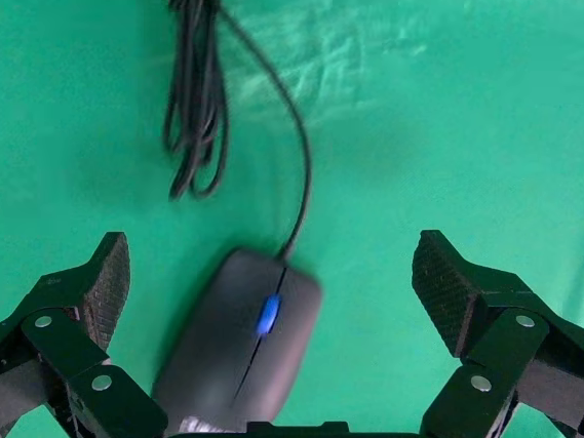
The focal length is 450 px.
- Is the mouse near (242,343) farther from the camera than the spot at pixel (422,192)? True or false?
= false
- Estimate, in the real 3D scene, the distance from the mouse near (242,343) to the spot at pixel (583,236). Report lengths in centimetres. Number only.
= 20
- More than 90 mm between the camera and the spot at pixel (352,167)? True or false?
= true
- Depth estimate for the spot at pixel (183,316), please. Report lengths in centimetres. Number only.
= 20
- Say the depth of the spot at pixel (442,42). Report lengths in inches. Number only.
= 8
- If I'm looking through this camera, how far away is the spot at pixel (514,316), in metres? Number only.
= 0.11
